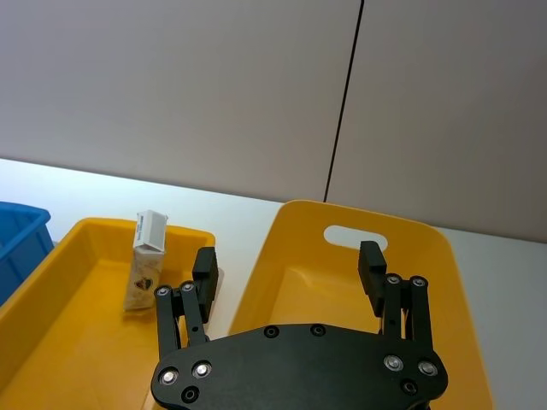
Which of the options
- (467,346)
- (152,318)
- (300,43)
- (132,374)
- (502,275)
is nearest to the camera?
(467,346)

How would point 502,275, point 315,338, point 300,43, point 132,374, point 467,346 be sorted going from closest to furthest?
point 315,338 → point 467,346 → point 132,374 → point 300,43 → point 502,275

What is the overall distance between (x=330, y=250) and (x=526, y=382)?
26.9cm

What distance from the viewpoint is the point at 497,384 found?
381mm

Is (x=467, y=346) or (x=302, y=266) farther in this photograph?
(x=302, y=266)

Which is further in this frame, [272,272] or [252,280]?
[272,272]

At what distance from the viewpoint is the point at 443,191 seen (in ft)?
1.787

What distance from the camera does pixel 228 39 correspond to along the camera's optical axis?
45.5 centimetres

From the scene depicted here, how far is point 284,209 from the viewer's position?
1.335 ft

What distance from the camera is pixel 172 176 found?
0.619 metres

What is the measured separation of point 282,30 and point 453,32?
21.0 cm

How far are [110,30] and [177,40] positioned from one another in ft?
0.320

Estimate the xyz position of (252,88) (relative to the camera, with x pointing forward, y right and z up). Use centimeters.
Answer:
(49.2, -3.3, 17.1)

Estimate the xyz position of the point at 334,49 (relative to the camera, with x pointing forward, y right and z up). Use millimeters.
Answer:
(440, 79, 205)

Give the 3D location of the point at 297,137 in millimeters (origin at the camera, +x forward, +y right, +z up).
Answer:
(531, 35, 105)

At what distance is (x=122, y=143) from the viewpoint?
0.589 metres

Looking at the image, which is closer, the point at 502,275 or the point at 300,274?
the point at 300,274

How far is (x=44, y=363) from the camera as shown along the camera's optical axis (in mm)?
347

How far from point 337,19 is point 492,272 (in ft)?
1.437

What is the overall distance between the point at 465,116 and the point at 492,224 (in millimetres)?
216

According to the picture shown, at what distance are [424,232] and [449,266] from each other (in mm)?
54

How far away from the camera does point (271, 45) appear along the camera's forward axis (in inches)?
17.74

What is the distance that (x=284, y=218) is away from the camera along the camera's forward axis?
0.412 m
